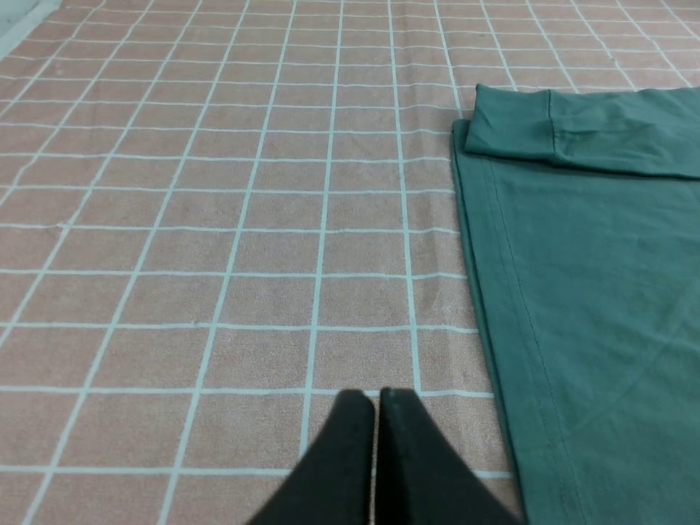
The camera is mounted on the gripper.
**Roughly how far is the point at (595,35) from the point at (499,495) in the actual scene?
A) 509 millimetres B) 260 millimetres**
A)

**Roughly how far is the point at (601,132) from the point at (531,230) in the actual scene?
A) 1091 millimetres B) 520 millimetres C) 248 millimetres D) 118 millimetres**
D)

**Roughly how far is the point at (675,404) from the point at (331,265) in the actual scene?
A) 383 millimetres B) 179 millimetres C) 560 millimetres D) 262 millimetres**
B)

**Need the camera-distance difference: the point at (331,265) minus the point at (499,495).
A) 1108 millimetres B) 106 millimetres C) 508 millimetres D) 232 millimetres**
B)

